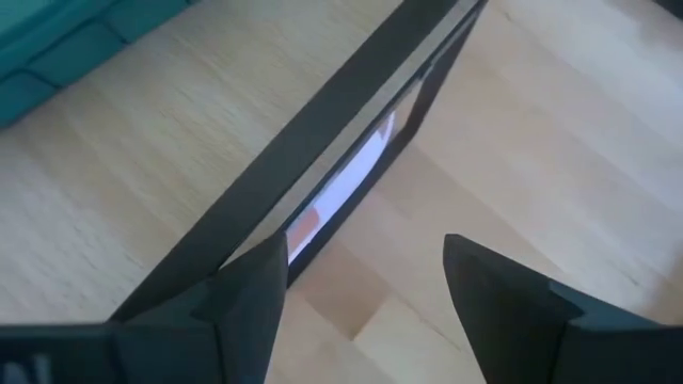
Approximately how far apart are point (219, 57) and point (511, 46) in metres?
0.24

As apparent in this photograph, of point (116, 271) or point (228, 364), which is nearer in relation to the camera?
point (228, 364)

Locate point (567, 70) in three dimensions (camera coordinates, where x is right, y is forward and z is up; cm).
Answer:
(18.7, 28.5, 9.9)

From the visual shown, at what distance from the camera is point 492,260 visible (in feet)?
0.28

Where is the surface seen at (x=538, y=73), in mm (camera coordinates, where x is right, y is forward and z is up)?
(163, 284, 97)

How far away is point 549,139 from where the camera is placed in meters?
0.27

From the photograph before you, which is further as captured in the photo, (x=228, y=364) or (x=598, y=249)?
(x=598, y=249)

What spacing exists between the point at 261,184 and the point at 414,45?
5.9 centimetres

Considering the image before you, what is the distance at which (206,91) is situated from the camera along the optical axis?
27.4 cm

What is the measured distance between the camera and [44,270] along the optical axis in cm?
24.8

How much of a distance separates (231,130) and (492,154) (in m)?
0.20

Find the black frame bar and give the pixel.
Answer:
(301,141)

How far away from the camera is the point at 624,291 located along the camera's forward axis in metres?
0.25

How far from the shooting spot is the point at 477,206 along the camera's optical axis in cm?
26.2

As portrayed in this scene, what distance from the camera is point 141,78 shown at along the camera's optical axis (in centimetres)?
27.6

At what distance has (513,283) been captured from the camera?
0.07 meters

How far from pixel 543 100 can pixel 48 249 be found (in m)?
0.39
